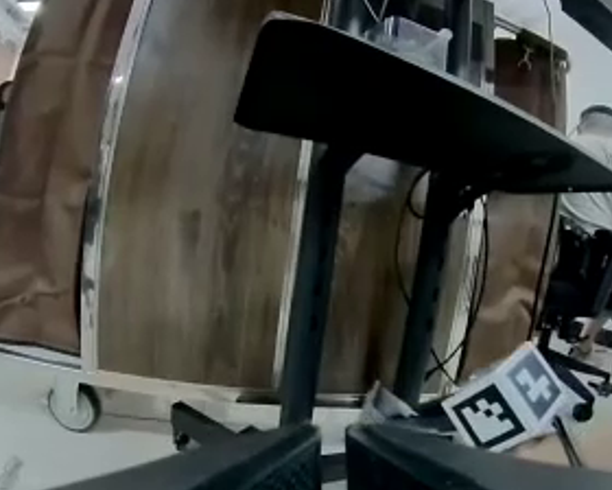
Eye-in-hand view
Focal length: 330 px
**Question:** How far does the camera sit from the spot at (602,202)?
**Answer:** about 979 mm

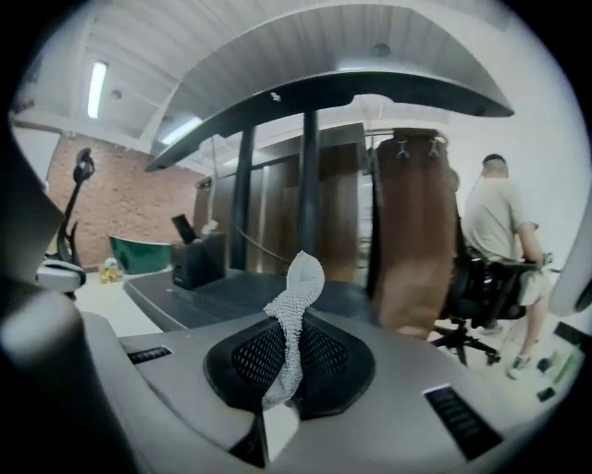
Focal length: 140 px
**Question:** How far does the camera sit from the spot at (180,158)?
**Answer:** about 399 mm

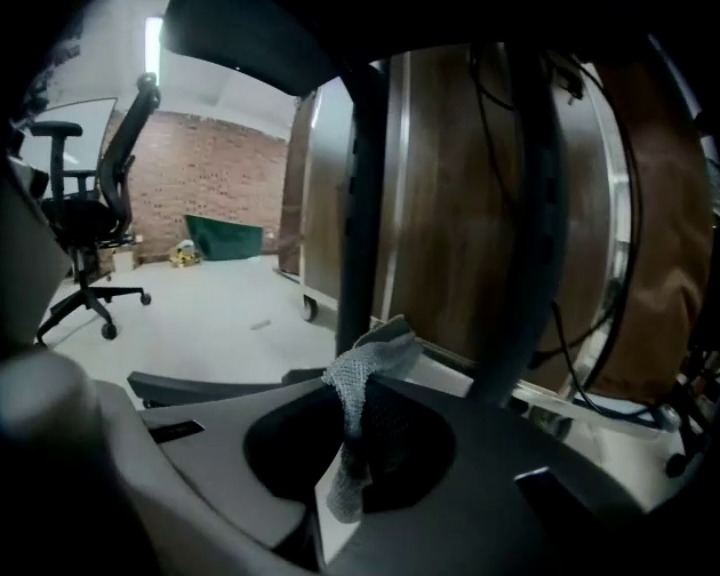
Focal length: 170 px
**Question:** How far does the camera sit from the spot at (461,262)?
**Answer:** about 253 mm

